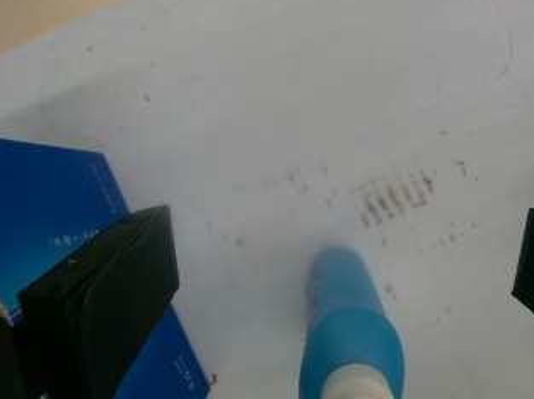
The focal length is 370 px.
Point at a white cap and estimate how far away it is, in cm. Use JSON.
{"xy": [355, 382], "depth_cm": 15.9}
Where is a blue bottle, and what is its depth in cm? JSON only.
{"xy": [354, 360], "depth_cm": 17.0}
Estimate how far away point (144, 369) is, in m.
0.273
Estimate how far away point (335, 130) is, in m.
0.335
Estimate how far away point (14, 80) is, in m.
0.338
